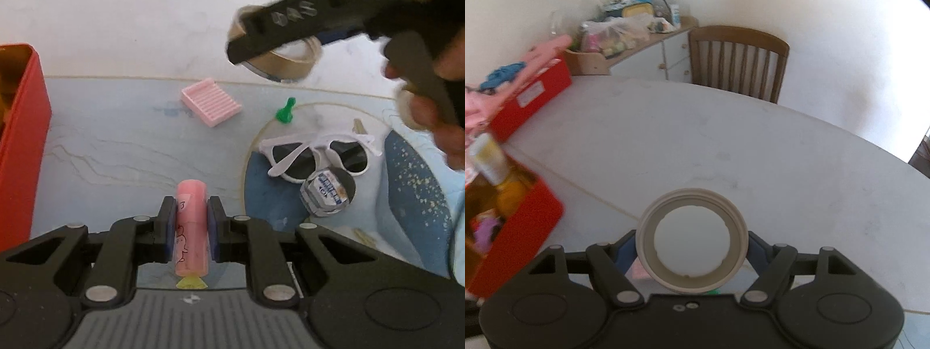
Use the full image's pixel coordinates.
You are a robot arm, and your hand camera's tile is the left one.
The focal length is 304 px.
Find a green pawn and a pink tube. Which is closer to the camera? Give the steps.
Green pawn: pixel (286, 109), depth ≈ 26.8 cm
Pink tube: pixel (191, 218), depth ≈ 14.3 cm
Depths: 14.3 < 26.8
Answer: pink tube
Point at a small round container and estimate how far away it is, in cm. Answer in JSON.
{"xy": [328, 192], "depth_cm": 20.9}
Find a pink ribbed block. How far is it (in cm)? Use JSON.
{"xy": [211, 101], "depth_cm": 27.0}
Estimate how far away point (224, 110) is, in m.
0.26
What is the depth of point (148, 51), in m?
0.31
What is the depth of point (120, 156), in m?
0.22
